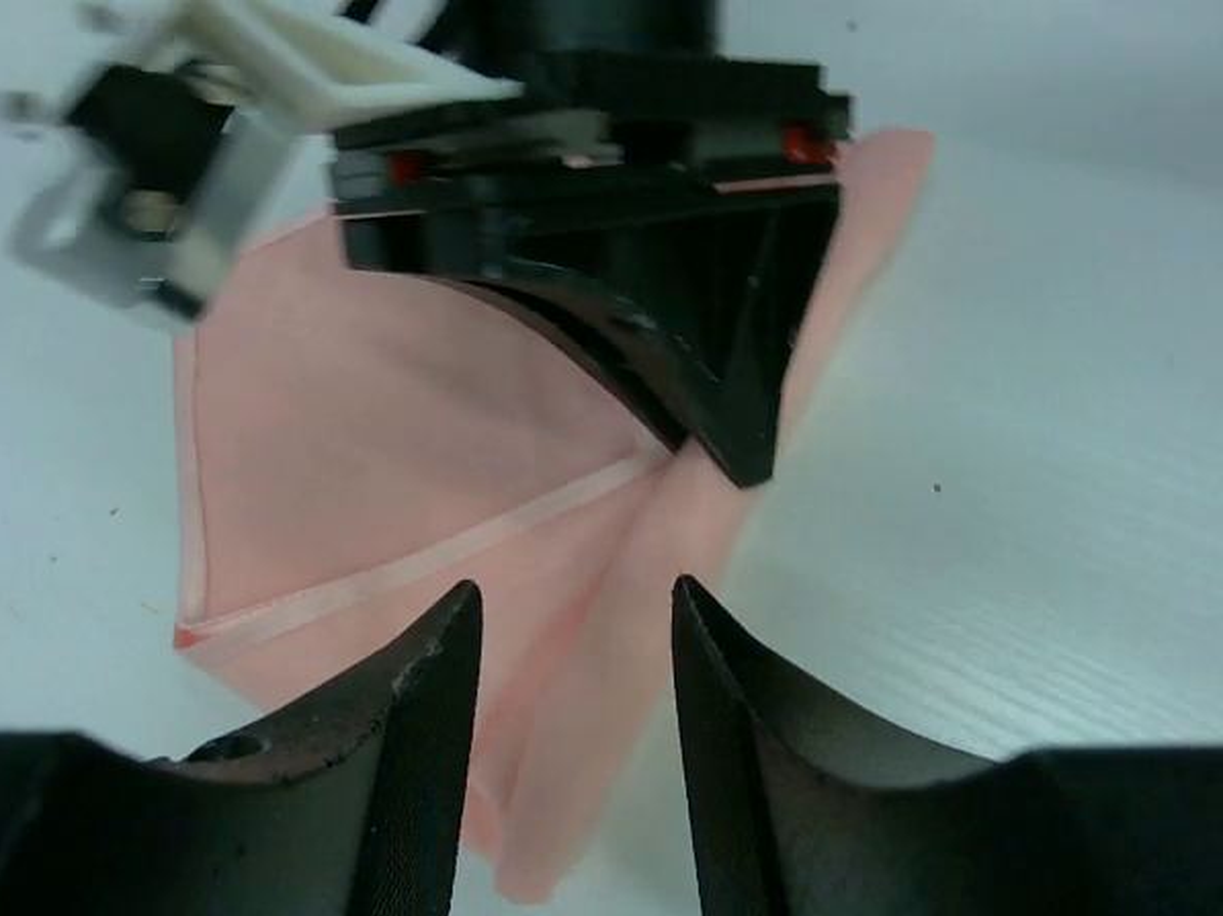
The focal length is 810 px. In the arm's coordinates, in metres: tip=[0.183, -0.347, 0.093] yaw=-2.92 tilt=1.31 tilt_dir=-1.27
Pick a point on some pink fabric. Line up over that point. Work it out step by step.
Pink fabric: pixel (388, 441)
Spot straight below the gripper: (663, 679)
Offset right in the picture ≈ -0.093 m
Offset up in the picture ≈ 0.089 m
Picture right, in the arm's axes = (cos(yaw), sin(yaw)) = (cos(-2.92), sin(-2.92)) = (-0.976, -0.220)
Picture up, in the arm's axes = (-sin(yaw), cos(yaw)) = (0.220, -0.976)
Move = offset right × picture right + offset up × picture up = -0.093 × (-0.976, -0.220) + 0.089 × (0.220, -0.976) = (0.110, -0.066) m
New position = tip + move = (0.183, -0.347) + (0.110, -0.066) = (0.293, -0.413) m
Distance to move = √(0.110² + (-0.066)²) = 0.128 m
Lined up already (within 0.02 m)? 0.128 ≥ 0.02, so no
